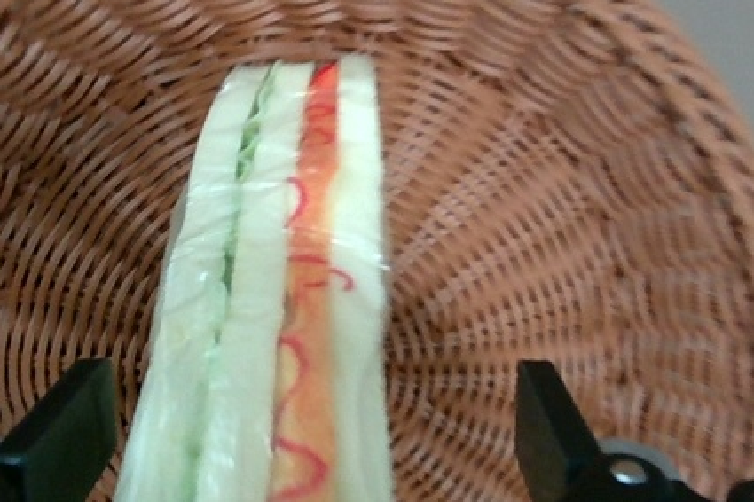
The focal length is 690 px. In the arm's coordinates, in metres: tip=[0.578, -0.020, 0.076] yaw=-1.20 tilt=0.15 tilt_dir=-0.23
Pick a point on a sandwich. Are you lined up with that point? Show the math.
Sandwich: pixel (275, 339)
Where the gripper would land: (321, 371)
Error right in the image ≈ -0.010 m
Error up in the image ≈ 0.013 m
Image right, in the arm's axes = (cos(yaw), sin(yaw)) = (cos(-1.20), sin(-1.20)) = (0.362, -0.932)
Image up, in the arm's axes = (-sin(yaw), cos(yaw)) = (0.932, 0.362)
Move = error right × image right + error up × image up = -0.010 × (0.362, -0.932) + 0.013 × (0.932, 0.362) = (0.008, 0.014) m
New position = tip + move = (0.578, -0.020) + (0.008, 0.014) = (0.586, -0.006) m
Length of the move = √(0.008² + 0.014²) = 0.016 m
Lined up (within 0.02 m)? 0.016 < 0.02, so yes
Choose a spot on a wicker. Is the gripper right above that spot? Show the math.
Wicker: pixel (582, 158)
Where the gripper would land: (321, 371)
Error right in the image ≈ 0.091 m
Error up in the image ≈ 0.045 m
Image right, in the arm's axes = (cos(yaw), sin(yaw)) = (cos(-1.20), sin(-1.20)) = (0.362, -0.932)
Image up, in the arm's axes = (-sin(yaw), cos(yaw)) = (0.932, 0.362)
Move = error right × image right + error up × image up = 0.091 × (0.362, -0.932) + 0.045 × (0.932, 0.362) = (0.075, -0.069) m
New position = tip + move = (0.578, -0.020) + (0.075, -0.069) = (0.653, -0.089) m
Length of the move = √(0.075² + (-0.069)²) = 0.102 m
Lined up (within 0.02 m)? 0.102 ≥ 0.02, so no
